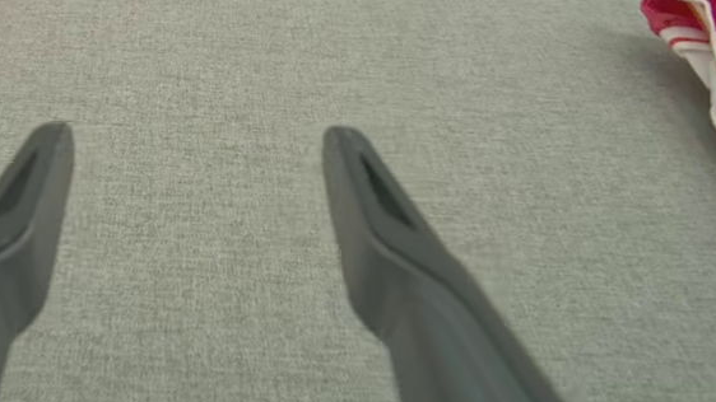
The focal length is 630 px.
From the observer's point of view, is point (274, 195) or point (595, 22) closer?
point (274, 195)

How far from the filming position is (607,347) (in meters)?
0.218

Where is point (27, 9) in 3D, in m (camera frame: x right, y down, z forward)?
(-0.144, -0.084, 0.243)

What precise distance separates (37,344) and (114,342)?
0.84 inches

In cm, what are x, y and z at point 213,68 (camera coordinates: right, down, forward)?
(-5.7, -5.4, 24.7)

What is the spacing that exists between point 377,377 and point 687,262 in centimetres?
12.1

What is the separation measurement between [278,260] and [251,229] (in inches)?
0.53

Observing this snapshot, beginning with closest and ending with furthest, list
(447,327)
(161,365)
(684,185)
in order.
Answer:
(447,327)
(161,365)
(684,185)

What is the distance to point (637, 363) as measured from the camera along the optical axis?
0.218 metres

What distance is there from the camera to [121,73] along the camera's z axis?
0.759 ft

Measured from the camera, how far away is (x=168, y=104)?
227 millimetres

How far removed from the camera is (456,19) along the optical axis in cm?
31.4

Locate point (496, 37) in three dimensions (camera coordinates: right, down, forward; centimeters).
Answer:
(6.3, -7.7, 30.9)

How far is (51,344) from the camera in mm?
165

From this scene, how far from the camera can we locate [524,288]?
0.728 feet

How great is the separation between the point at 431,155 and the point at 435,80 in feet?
0.146

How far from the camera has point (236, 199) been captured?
20.9 centimetres

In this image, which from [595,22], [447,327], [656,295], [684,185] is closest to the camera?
[447,327]

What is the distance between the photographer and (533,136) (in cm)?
26.7

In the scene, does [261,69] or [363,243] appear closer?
[363,243]

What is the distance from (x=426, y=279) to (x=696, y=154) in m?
0.238

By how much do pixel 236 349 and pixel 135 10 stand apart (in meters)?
0.163

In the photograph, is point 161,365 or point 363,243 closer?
point 363,243
